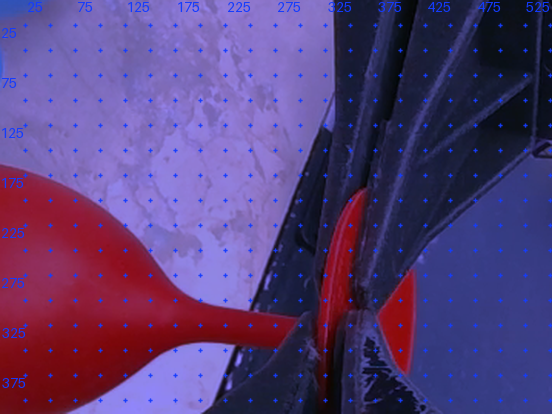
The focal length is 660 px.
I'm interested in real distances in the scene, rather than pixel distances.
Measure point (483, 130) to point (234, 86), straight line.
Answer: Just about 16.5 in.
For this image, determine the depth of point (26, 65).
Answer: Around 18.8 in.
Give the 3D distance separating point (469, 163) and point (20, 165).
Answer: Best guess: 13.5 in.
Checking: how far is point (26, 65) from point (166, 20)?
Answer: They're about 5.2 in apart.
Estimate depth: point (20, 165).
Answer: Approximately 17.7 in.
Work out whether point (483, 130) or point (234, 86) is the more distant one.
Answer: The more distant is point (234, 86).
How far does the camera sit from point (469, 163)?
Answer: Depth: 7.1 in.
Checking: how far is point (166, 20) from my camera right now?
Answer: 22.3 in, roughly.
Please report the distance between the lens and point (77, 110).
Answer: I'd say 19.2 in.
